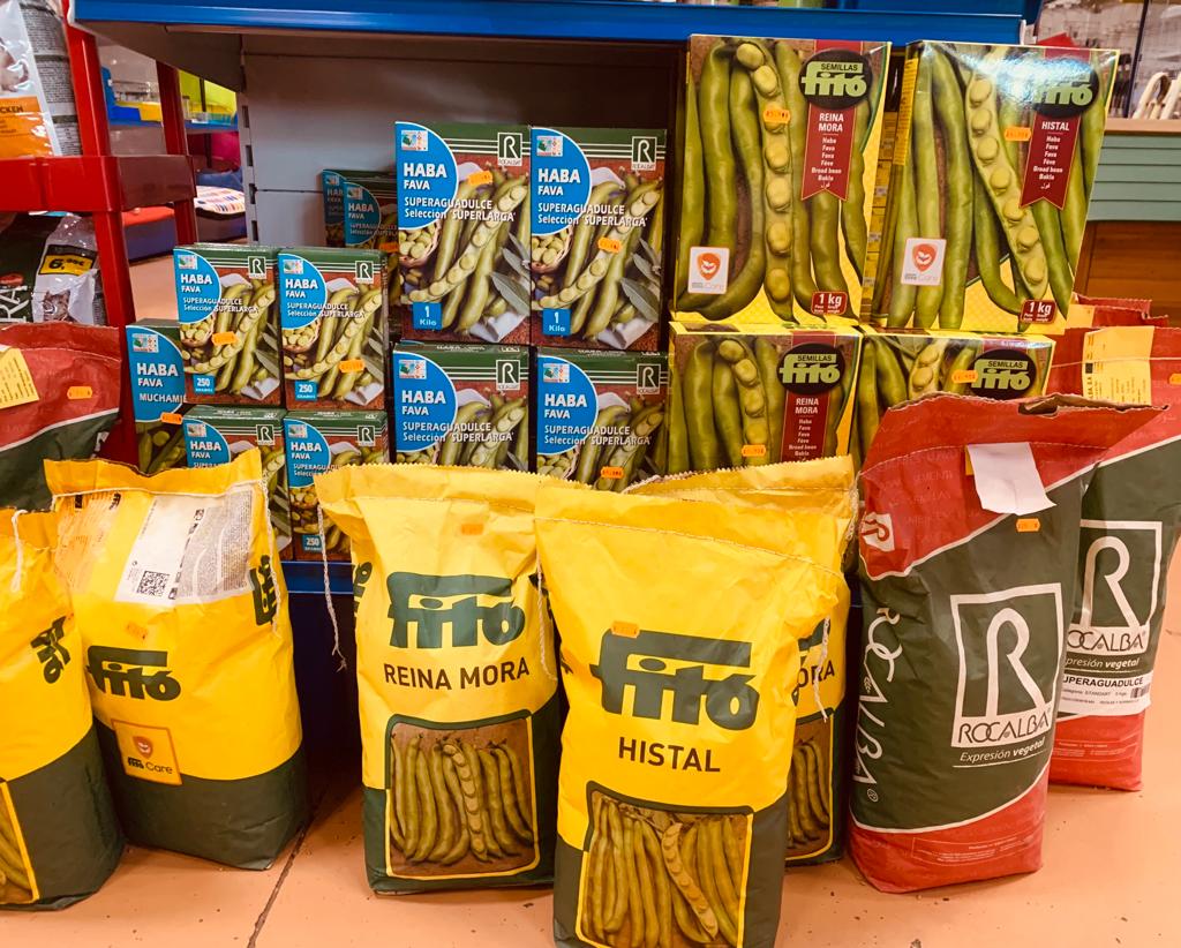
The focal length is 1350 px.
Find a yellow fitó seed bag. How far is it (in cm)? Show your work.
Pixel: (450, 672)
Endpoints: (429, 467), (472, 886)
Apparent span = sqrt((472 - 429)**2 + (886 - 467)**2) = 421 px
True span ~ 34.3 cm
Distance from the camera = focal length * true span / apparent span = 1350 * 34.3 / 421 = 110.0 cm
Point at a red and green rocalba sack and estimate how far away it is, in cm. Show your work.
Pixel: (967, 630)
Endpoints: (924, 888), (1001, 403)
Apparent span = sqrt((1001 - 924)**2 + (888 - 403)**2) = 491 px
True span ~ 40.0 cm
Distance from the camera = focal length * true span / apparent span = 1350 * 40.0 / 491 = 110.0 cm
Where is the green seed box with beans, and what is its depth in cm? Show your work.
Pixel: (990, 186)
Endpoints: (949, 328), (1030, 46)
Apparent span = sqrt((1030 - 949)**2 + (328 - 46)**2) = 293 px
True span ~ 24.0 cm
Distance from the camera = focal length * true span / apparent span = 1350 * 24.0 / 293 = 110.6 cm
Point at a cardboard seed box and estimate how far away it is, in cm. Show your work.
Pixel: (777, 178)
Endpoints: (758, 321), (796, 40)
Apparent span = sqrt((796 - 758)**2 + (321 - 40)**2) = 284 px
True span ~ 23.3 cm
Distance from the camera = focal length * true span / apparent span = 1350 * 23.3 / 284 = 110.8 cm
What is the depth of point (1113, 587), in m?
1.217
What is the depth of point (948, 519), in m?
1.080
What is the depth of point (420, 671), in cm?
108.7
